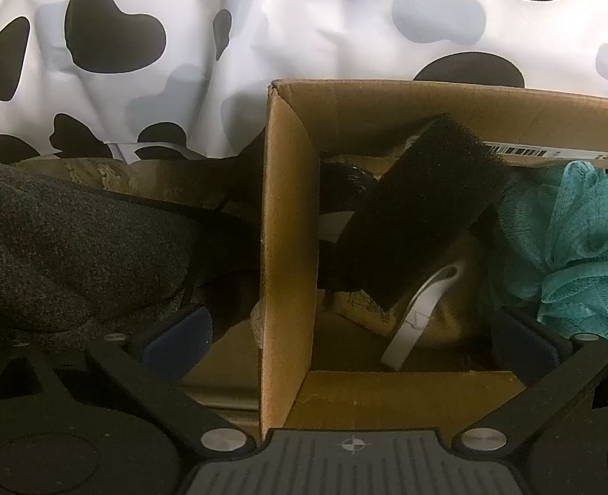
The z-distance from the camera to pixel (532,134) is nineteen centimetres.
The z-distance from the camera to pixel (575,308) is twenty centimetres.
The z-distance from the camera to pixel (96,161) is thirty centimetres.
The z-distance from the camera to pixel (524,487) is five centimetres.
The z-distance from the camera to pixel (425,334) is thirty centimetres.
The z-distance from the camera to pixel (31,34) is twenty-two centimetres.
The depth of pixel (408,12) is twenty centimetres.
A straight line from pixel (532,134) to pixel (575,308) would be ten centimetres long.
